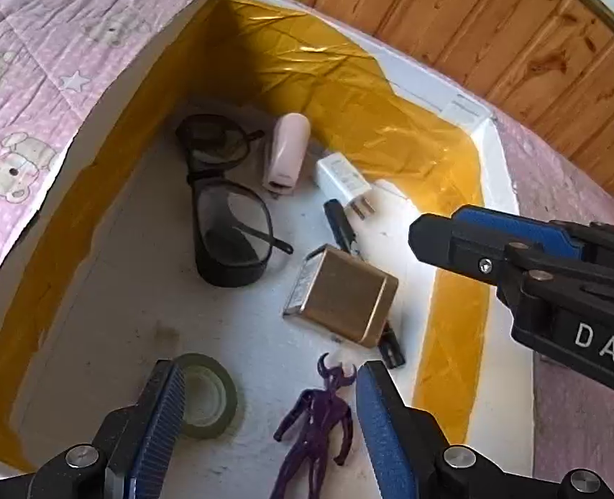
> Which is farther out, the spot at pixel (x=542, y=171) or the white foam container at (x=127, y=96)? Tell me briefly.
The spot at pixel (x=542, y=171) is further.
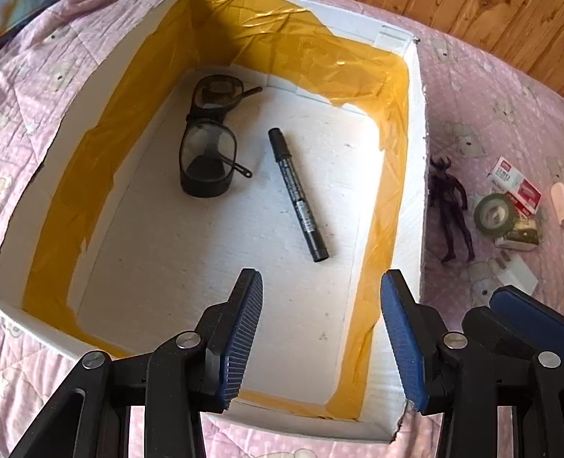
> Which is farther out, the pen at (x=297, y=194) or the box at (x=416, y=181)? Tell me briefly.
The pen is further.
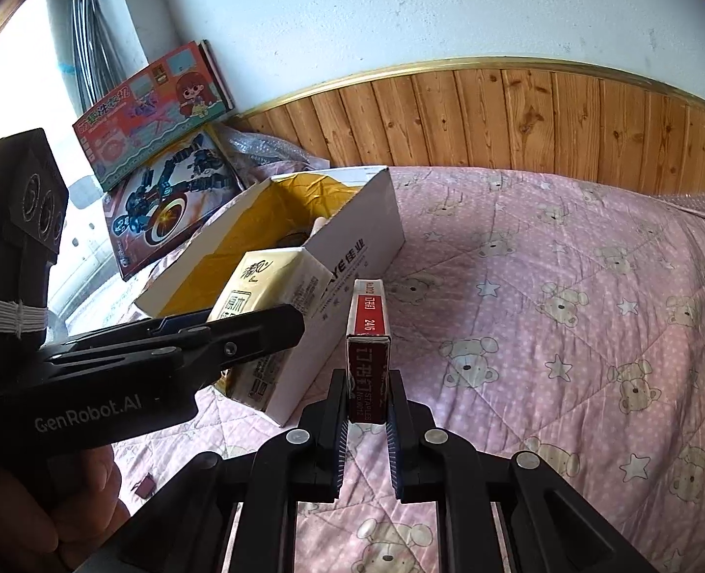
> Which is farther out, the spot at pixel (x=250, y=242) or the staple box at (x=368, y=354)? Tell me briefly.
The spot at pixel (x=250, y=242) is further.
